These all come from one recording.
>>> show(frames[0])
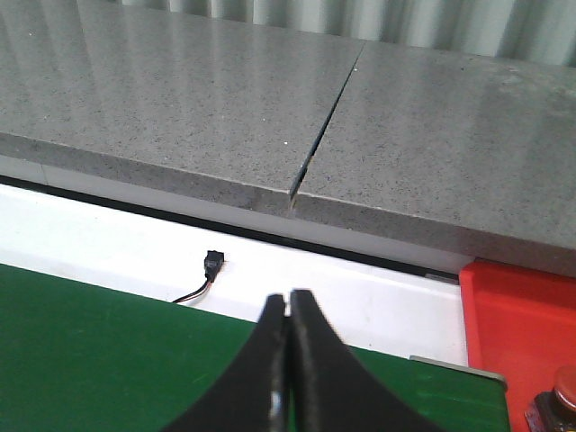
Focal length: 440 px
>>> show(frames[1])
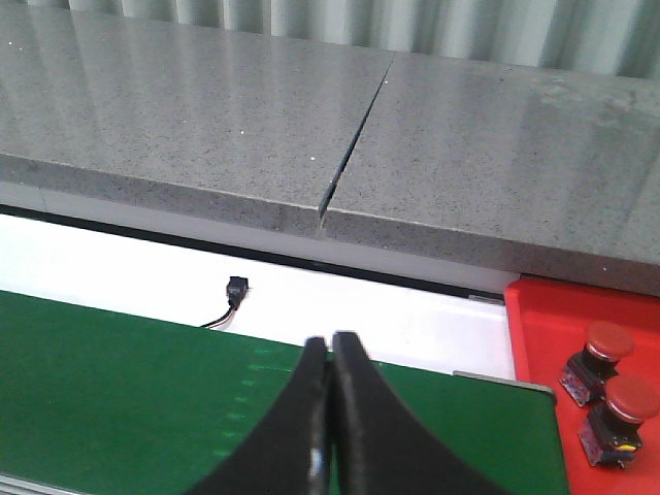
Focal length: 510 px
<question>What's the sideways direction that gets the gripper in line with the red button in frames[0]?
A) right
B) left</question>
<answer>A</answer>
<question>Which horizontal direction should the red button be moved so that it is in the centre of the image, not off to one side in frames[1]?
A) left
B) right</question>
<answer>A</answer>
